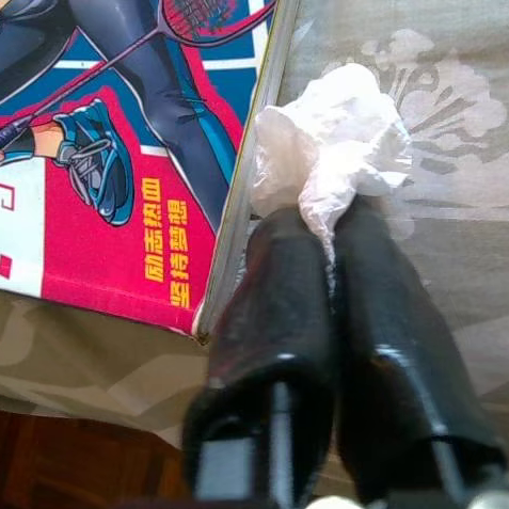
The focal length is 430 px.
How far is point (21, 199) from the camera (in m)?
0.123
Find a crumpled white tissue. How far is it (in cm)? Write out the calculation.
Location: (333, 149)
Endpoints: (272, 212), (383, 93)
Apparent size = √((383 - 272)² + (212 - 93)²) = 163 px
Physical size ≈ 4.1 cm
Depth = focal length × physical size / apparent size = 430 × 4.1 / 163 = 10.8 cm
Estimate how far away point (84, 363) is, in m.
0.143
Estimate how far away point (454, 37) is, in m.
0.107
